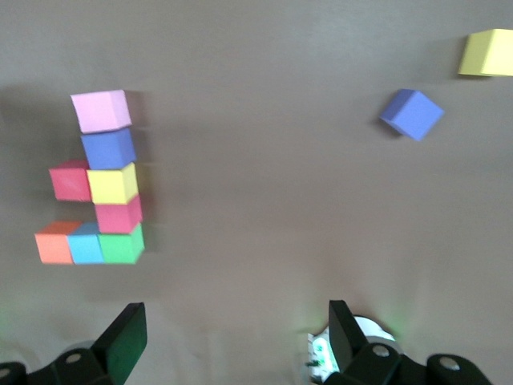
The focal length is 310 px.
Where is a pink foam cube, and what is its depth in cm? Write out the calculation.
Position in the image: (70, 180)
Edges: (68, 161), (71, 200)
Apparent span = √((71 - 68)² + (200 - 161)²) = 39 px
True span ≈ 7.2 cm
Depth = focal length · true span / apparent span = 310 · 7.2 / 39 = 57.2 cm
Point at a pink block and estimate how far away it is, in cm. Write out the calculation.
Position in the image: (102, 111)
Edges: (77, 114), (127, 108)
Apparent span = √((127 - 77)² + (114 - 108)²) = 50 px
True span ≈ 8.0 cm
Depth = focal length · true span / apparent span = 310 · 8.0 / 50 = 49.6 cm
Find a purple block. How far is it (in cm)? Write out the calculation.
Position in the image: (412, 114)
Edges: (393, 99), (430, 128)
Apparent span = √((430 - 393)² + (128 - 99)²) = 47 px
True span ≈ 8.0 cm
Depth = focal length · true span / apparent span = 310 · 8.0 / 47 = 52.8 cm
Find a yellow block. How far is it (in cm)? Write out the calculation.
Position in the image: (113, 186)
Edges: (111, 170), (116, 203)
Apparent span = √((116 - 111)² + (203 - 170)²) = 33 px
True span ≈ 5.9 cm
Depth = focal length · true span / apparent span = 310 · 5.9 / 33 = 55.4 cm
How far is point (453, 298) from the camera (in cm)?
70.2
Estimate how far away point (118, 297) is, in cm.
71.1
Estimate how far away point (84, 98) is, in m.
0.491
